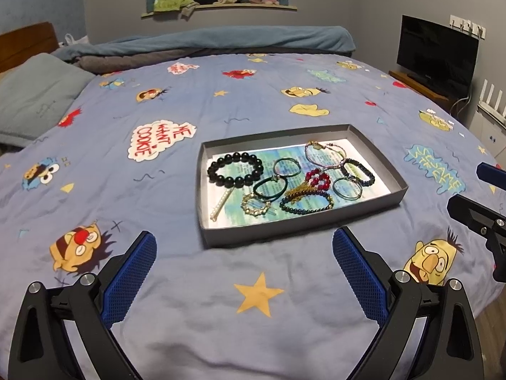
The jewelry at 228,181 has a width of 4 inches.
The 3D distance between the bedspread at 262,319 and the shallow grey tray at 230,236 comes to 4 inches.
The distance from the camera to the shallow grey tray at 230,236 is 10 inches.
